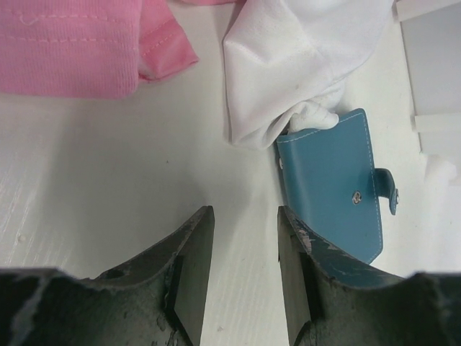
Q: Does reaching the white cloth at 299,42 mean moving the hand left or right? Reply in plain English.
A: In the photo, the white cloth at 299,42 is found to the right of the gripper.
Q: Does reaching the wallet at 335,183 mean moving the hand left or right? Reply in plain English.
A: In the photo, the wallet at 335,183 is found to the right of the gripper.
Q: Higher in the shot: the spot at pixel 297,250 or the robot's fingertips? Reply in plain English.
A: In the shot, the robot's fingertips appear higher than the spot at pixel 297,250.
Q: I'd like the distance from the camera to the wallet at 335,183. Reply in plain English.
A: From the lens, the wallet at 335,183 is about 18 centimeters away.
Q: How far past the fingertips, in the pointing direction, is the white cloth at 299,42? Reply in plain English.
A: Ignoring sideways offset, the white cloth at 299,42 is ahead of the fingertips along the gripper's axis by 5 centimeters.
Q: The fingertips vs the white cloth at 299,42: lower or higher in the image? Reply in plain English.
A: In the image, the fingertips appear lower than the white cloth at 299,42.
